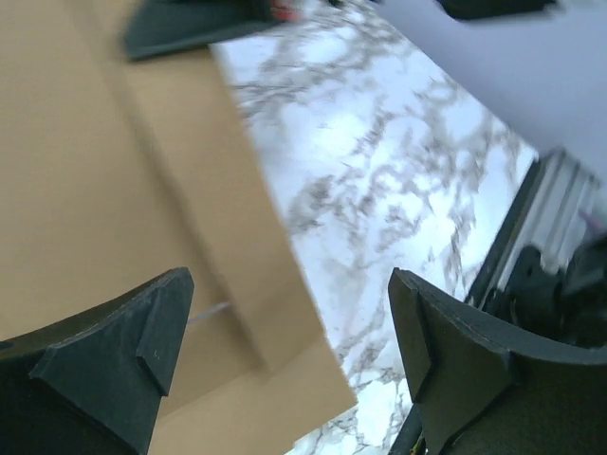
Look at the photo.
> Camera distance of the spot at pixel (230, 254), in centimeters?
24.5
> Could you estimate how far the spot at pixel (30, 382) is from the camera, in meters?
0.064
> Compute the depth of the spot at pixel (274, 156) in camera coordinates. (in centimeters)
41.1
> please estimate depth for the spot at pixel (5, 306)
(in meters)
0.203
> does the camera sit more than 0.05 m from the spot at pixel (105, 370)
Yes.
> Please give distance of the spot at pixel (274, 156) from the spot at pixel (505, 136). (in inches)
14.6
